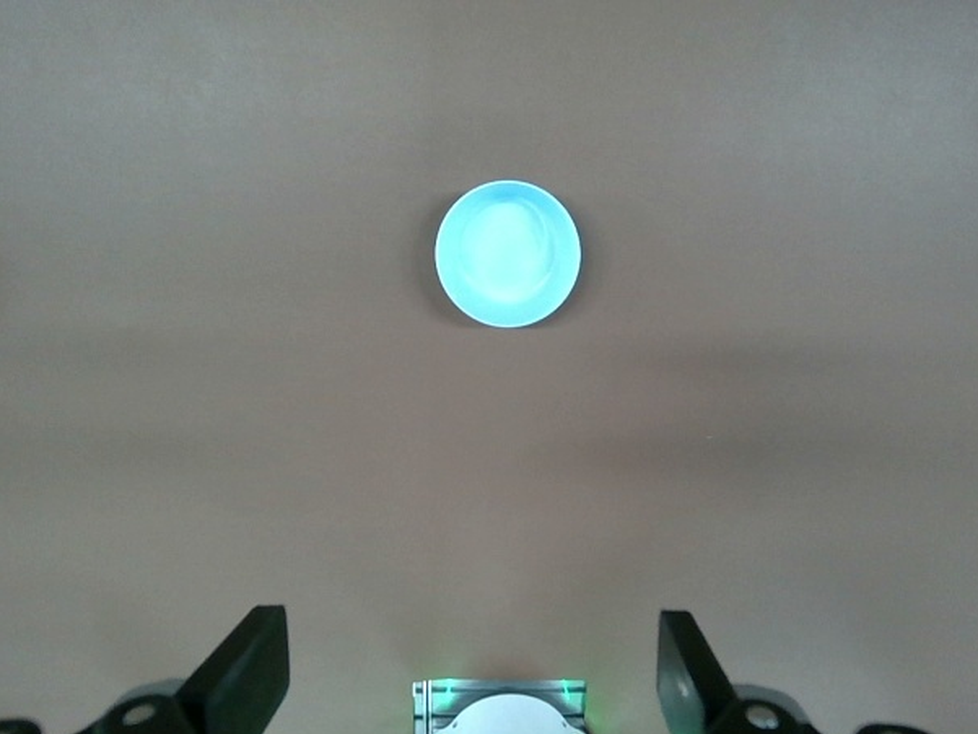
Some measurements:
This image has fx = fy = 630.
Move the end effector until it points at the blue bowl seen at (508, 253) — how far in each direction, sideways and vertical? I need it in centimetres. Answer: 0.3 cm right and 13.7 cm up.
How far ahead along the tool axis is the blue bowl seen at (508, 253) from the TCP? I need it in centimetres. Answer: Roughly 41.6 cm.
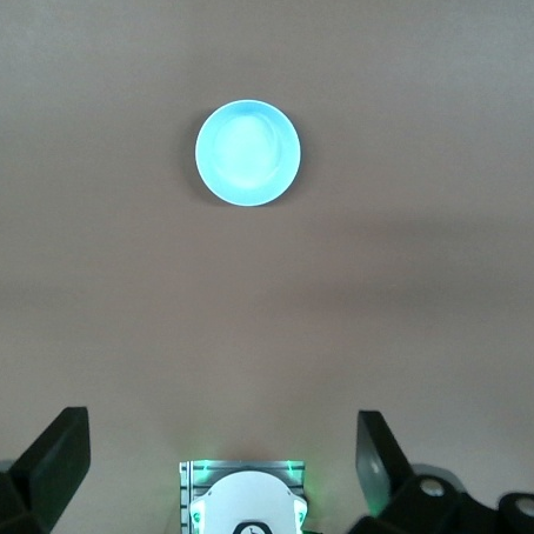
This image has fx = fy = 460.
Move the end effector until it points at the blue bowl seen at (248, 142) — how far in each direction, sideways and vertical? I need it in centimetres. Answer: 0.3 cm right and 14.8 cm up.
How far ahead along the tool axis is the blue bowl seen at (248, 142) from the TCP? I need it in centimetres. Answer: Roughly 41.5 cm.
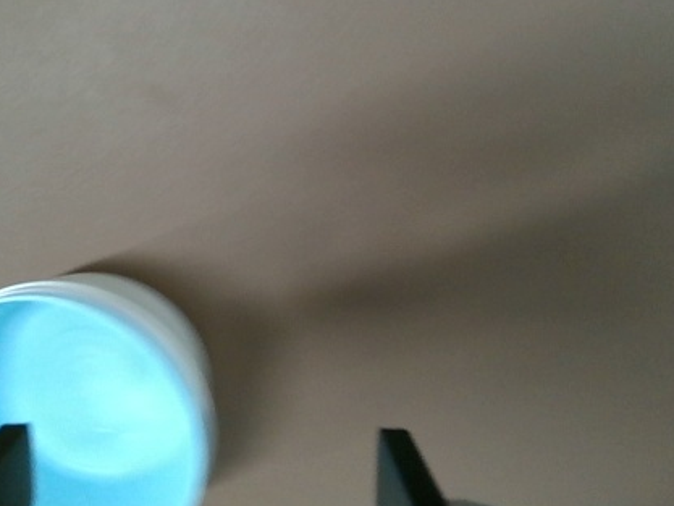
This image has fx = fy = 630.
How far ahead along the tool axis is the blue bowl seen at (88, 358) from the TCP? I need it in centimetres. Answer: Roughly 11.8 cm.
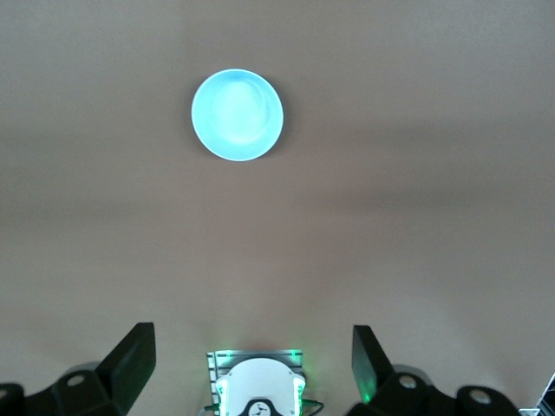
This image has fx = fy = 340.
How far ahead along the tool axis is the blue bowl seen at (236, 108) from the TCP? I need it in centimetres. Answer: Roughly 33.9 cm.
